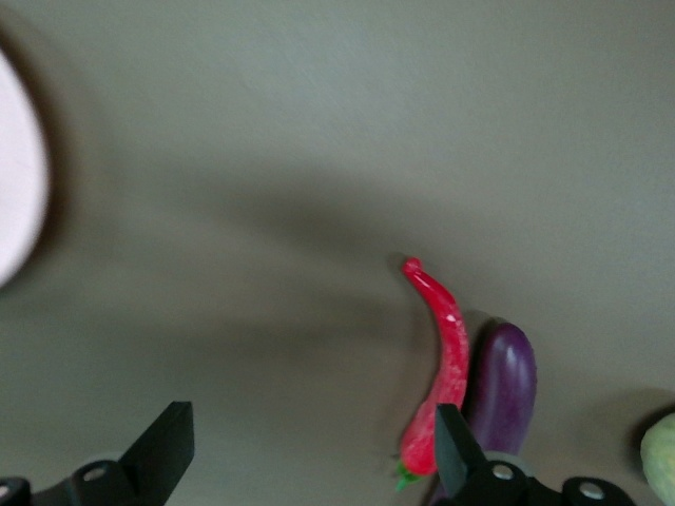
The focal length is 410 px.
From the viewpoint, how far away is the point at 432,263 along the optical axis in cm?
27.1

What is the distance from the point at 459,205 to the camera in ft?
0.86

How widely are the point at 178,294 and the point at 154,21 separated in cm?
16.3

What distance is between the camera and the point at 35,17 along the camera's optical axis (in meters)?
0.22

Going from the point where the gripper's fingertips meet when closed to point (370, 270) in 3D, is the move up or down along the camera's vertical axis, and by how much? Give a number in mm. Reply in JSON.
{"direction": "up", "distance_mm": 54}

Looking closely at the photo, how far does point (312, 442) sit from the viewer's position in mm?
307

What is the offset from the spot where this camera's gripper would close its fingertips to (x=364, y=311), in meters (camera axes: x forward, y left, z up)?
(0.115, -0.026, 0.025)

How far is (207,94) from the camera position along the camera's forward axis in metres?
0.24

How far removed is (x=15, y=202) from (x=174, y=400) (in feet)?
0.53

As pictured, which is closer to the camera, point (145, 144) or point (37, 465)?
point (145, 144)

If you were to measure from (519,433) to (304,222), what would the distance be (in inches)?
8.08

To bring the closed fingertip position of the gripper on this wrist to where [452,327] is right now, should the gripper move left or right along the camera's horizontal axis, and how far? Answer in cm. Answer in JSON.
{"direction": "right", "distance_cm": 8.3}

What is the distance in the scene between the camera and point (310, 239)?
0.868 feet

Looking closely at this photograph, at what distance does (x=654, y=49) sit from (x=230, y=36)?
0.25 metres

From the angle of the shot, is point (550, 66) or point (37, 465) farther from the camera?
point (37, 465)

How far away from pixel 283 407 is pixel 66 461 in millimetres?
169

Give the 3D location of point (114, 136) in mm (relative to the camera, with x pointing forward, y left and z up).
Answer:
(243, 135, 72)

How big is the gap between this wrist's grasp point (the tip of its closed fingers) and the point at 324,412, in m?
0.15

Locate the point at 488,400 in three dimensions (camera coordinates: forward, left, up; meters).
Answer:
(0.278, -0.101, -0.097)

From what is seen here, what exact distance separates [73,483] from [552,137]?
0.918 feet

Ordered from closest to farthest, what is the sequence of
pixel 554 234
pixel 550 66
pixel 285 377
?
pixel 550 66, pixel 554 234, pixel 285 377

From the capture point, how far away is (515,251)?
0.27m

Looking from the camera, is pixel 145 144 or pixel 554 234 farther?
pixel 554 234

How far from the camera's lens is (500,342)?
26.8 centimetres

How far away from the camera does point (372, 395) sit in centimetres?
29.8

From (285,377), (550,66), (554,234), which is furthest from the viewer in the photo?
(285,377)

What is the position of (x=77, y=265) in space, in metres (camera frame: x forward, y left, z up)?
(0.264, 0.171, -0.005)
